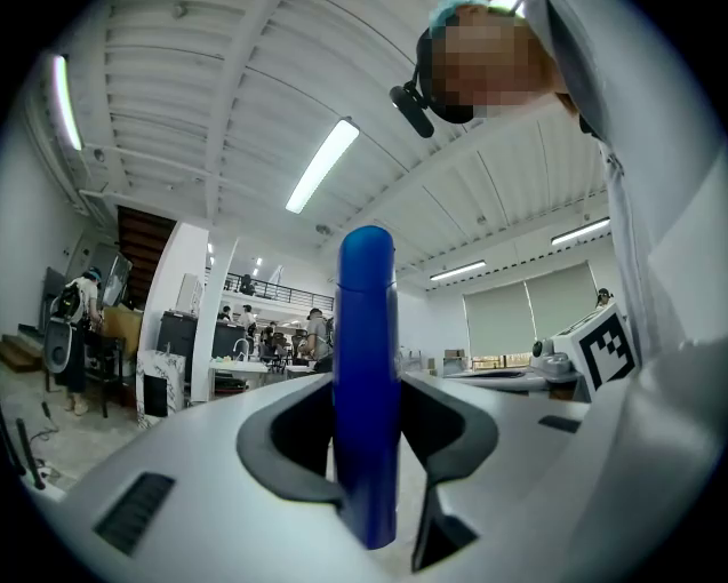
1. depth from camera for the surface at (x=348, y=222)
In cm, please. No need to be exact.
235 centimeters.
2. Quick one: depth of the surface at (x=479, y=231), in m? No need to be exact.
2.38 meters.
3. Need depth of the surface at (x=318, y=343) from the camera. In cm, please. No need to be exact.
190 centimeters.
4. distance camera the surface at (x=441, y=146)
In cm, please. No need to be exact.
126 centimeters.
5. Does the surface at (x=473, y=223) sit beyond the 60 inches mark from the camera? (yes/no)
Yes.
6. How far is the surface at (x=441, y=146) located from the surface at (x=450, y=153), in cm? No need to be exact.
15 centimeters.
